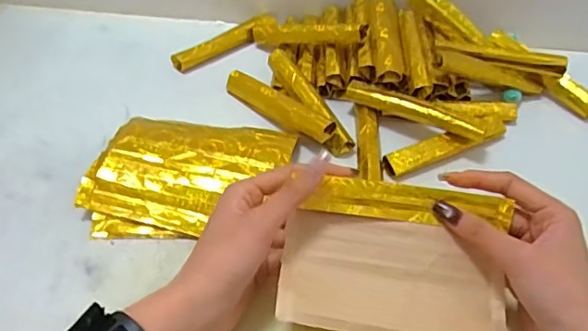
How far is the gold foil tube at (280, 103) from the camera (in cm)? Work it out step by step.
Edges: (227, 78), (331, 138)
Physical size: about 11.2 cm
Size in pixels = sqrt((331 - 227)^2 + (138 - 78)^2) = 120 px
Focal length: about 550 px
Depth = focal length * physical size / size in pixels = 550 * 11.2 / 120 = 51.3 cm
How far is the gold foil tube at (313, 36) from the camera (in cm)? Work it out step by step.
Edges: (252, 35), (361, 35)
Physical size: about 11.4 cm
Size in pixels = 361 - 252 = 109 px
Depth = focal length * physical size / size in pixels = 550 * 11.4 / 109 = 57.5 cm
